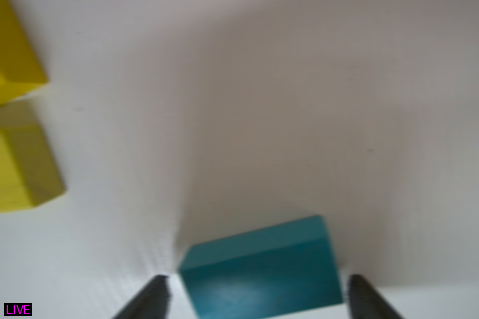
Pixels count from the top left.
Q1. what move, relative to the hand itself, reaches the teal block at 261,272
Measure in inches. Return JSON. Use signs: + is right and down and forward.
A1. {"right_in": 0.1, "down_in": -0.6, "forward_in": -0.1}

